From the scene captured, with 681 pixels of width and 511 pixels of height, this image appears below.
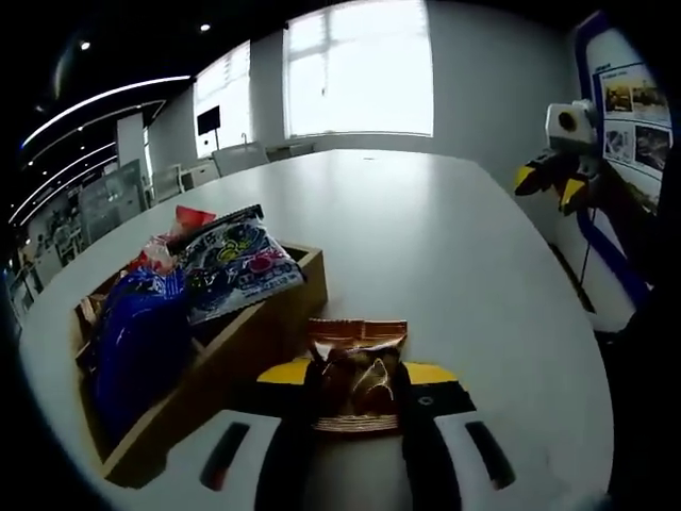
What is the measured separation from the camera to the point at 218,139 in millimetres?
2723

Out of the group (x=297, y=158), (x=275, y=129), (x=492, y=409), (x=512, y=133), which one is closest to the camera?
(x=492, y=409)

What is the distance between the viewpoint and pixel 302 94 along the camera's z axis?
203.4 cm

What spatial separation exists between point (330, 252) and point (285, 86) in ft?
9.24

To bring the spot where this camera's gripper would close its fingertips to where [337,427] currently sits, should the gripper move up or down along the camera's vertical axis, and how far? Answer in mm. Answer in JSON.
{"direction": "down", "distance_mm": 30}

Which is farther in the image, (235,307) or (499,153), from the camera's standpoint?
(499,153)

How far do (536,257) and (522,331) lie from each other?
0.15 m

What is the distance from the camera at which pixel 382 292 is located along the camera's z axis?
0.609ft

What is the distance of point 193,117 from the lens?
2.65 metres

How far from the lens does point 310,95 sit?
6.606 ft

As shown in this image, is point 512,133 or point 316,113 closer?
point 512,133

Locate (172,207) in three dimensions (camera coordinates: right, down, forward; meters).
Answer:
(-0.574, -0.167, 0.526)

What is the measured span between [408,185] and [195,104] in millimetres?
4481

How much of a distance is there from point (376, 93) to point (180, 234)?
91.85 inches

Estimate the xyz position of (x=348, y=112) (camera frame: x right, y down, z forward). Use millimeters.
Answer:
(-48, -1555, 1998)

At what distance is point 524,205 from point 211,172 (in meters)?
3.81

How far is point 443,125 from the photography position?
1.66 meters

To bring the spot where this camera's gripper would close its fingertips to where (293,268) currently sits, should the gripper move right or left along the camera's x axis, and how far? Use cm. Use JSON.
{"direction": "left", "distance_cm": 3.1}

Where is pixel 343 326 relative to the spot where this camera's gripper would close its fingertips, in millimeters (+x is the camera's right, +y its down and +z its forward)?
(-3, -10, 8)

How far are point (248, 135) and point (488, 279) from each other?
3327 mm

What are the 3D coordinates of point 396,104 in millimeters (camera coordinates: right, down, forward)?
(424, -1512, 1781)

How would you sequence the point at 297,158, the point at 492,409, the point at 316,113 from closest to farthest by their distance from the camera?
the point at 492,409
the point at 297,158
the point at 316,113

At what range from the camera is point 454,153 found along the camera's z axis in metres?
1.75

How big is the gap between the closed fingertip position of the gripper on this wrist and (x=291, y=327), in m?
0.04

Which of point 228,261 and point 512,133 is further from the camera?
point 512,133

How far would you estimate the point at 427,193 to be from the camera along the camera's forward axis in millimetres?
451

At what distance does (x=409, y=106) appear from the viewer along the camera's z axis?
1.75 m
